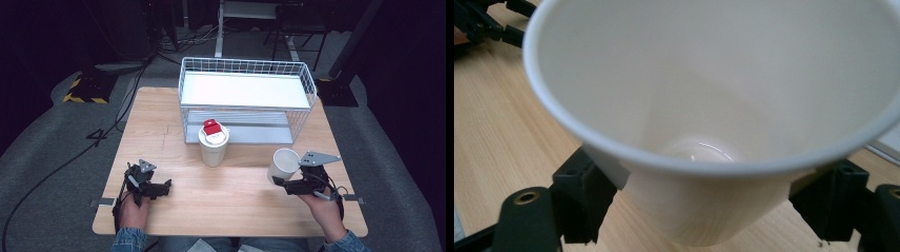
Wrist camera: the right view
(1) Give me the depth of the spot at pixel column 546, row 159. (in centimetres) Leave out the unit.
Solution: 22.9
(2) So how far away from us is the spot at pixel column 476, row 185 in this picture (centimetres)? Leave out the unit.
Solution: 21.6
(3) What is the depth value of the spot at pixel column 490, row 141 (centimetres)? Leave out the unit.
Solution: 24.5
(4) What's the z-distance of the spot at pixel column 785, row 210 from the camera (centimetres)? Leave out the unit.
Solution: 19.1
